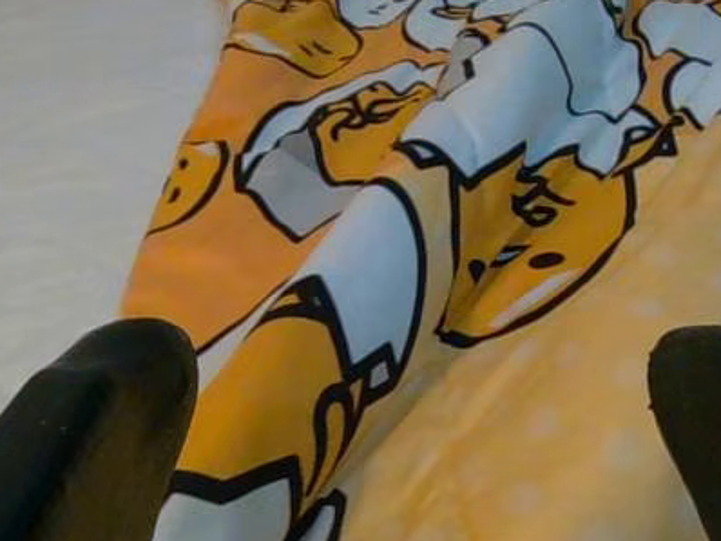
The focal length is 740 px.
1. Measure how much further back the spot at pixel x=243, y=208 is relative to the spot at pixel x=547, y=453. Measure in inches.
7.2 inches
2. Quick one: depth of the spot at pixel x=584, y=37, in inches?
18.2 inches
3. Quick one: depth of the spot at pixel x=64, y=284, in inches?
15.9 inches
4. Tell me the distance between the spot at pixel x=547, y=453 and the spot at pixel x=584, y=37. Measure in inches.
12.7 inches
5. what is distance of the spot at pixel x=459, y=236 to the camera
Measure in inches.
12.2 inches
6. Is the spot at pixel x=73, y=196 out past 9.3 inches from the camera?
yes
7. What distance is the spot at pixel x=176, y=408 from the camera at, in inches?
3.9 inches
